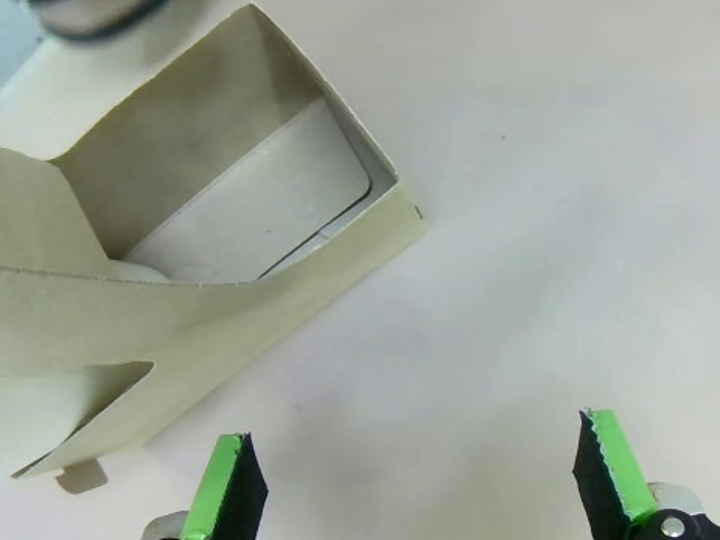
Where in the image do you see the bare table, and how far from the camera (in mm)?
(657, 187), 226 mm

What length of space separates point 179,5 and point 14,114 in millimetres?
137

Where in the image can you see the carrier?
[207,282]

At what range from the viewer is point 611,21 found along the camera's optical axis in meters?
0.238

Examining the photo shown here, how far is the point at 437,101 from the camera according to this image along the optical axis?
253 mm

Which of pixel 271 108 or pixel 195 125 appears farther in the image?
pixel 271 108

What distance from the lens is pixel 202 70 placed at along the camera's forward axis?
19.3 centimetres

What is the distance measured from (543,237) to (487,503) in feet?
0.393

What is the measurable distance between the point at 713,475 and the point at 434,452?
129 millimetres

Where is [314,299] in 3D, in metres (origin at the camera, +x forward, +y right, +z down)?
(0.236, -0.019, 0.012)

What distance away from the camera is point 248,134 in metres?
0.254

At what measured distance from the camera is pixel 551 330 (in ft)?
0.758

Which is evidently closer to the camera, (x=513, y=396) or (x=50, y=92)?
(x=513, y=396)

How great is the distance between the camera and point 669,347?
21.8cm

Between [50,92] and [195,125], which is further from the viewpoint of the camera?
[50,92]

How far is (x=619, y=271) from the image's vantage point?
0.743ft

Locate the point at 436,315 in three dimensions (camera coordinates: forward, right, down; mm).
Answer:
(243, 33, 20)

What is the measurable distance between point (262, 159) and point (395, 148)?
6.6 cm

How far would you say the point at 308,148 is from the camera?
0.265m
